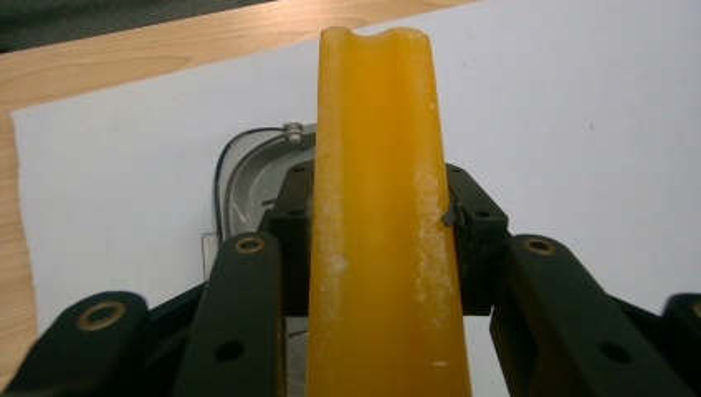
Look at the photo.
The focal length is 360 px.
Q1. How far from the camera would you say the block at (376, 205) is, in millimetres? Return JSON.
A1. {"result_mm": 81}

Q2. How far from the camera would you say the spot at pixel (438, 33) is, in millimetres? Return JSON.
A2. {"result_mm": 272}

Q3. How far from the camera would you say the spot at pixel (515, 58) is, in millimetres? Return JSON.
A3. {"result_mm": 273}

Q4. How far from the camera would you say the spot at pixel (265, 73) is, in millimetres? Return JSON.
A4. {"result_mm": 241}

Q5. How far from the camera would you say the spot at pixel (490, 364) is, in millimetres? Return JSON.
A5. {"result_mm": 194}

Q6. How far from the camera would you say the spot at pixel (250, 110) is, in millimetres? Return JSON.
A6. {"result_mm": 231}

